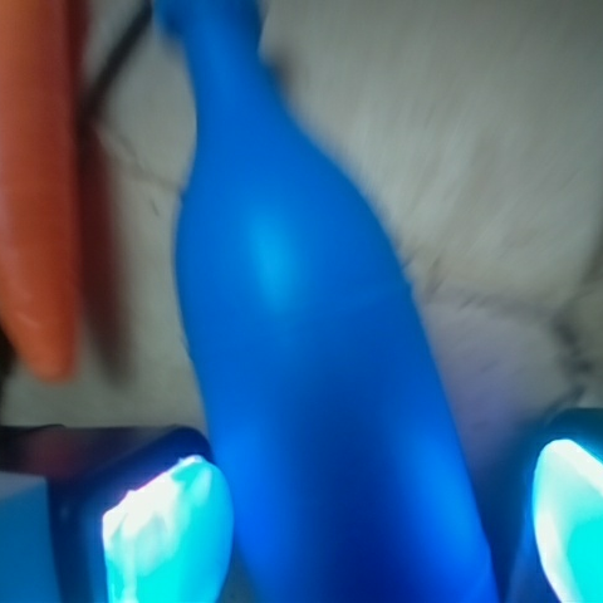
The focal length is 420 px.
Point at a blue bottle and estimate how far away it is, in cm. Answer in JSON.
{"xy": [332, 432], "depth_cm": 5.3}
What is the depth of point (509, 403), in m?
0.072
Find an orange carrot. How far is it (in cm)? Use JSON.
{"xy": [25, 162], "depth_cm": 6.0}
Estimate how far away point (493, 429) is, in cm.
7.3
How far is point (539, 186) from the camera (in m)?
0.072
